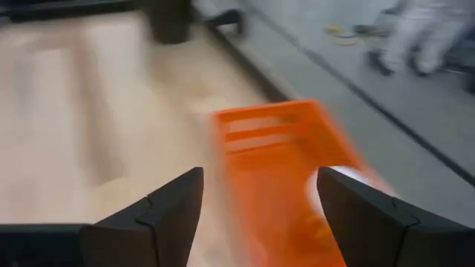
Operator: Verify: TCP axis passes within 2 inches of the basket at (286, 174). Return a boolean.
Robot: False
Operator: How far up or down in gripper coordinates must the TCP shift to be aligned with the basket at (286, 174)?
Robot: Down by 7.0 centimetres.
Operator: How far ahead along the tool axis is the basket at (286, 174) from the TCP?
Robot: Roughly 12.3 centimetres.
